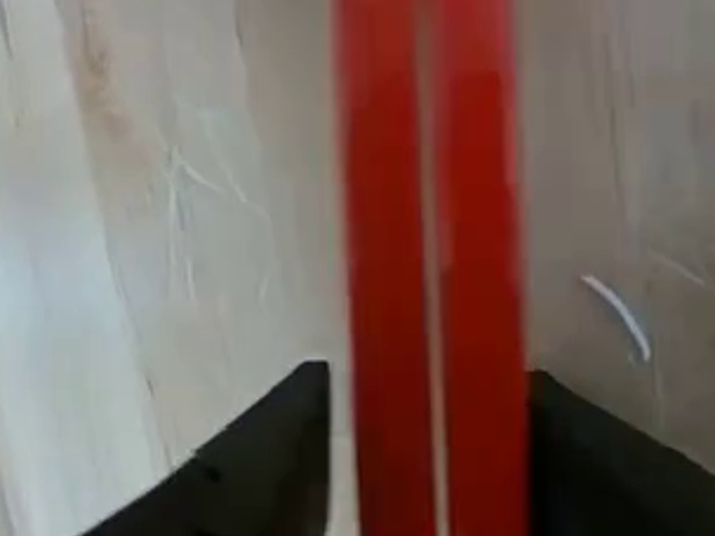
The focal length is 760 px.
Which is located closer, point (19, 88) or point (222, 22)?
point (222, 22)

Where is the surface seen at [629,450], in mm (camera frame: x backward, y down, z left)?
(-78, 19, -28)

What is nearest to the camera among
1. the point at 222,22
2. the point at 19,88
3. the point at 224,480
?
the point at 224,480

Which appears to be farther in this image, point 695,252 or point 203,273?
point 203,273

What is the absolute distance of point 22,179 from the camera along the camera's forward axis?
15.4 centimetres

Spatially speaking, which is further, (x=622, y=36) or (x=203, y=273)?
(x=203, y=273)

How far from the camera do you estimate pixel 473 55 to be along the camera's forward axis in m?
0.082

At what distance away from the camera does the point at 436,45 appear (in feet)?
0.273

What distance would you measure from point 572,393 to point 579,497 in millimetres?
19

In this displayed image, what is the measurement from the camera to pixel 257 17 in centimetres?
11.5

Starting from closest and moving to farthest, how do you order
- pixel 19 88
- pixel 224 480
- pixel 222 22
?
pixel 224 480 → pixel 222 22 → pixel 19 88

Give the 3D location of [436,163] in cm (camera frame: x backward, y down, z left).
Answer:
(-8.5, -1.2, -0.9)

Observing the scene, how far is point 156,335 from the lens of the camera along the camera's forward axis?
0.141 metres

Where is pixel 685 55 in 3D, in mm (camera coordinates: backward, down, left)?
(-84, -23, -36)

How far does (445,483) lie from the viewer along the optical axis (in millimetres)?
88

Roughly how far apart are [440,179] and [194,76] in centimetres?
5.7

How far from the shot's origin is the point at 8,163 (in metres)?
0.156

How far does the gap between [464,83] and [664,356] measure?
4.0cm

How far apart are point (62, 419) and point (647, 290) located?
0.411 ft

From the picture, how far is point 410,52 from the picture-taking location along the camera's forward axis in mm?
84

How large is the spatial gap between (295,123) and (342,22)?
0.032 m

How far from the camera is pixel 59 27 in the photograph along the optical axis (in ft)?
0.459

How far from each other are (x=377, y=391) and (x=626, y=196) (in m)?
0.037
